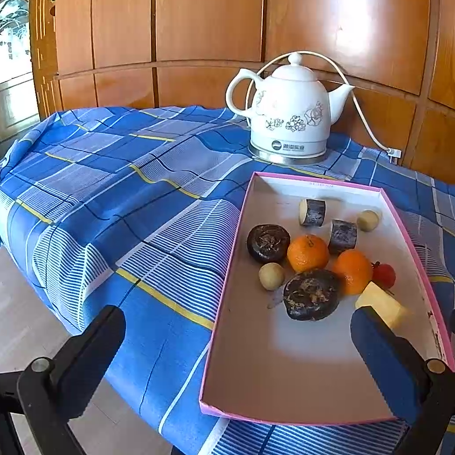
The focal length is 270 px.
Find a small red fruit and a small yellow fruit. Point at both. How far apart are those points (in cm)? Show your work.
Small red fruit: pixel (382, 275), depth: about 22.6 cm
Small yellow fruit: pixel (270, 273), depth: about 23.0 cm
Offset across the image: about 10.9 cm
Depth offset = 23.0 - 22.6 = 0.4 cm
Straight-line distance = sqrt(offset across the image^2 + depth offset^2) = sqrt(10.9^2 + 0.4^2) = 10.9 cm
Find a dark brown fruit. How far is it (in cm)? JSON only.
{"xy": [311, 294], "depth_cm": 20.1}
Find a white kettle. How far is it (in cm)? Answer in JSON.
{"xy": [292, 114], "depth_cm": 41.2}
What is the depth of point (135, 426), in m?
0.577
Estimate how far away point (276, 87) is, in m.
0.414
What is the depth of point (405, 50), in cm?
39.4
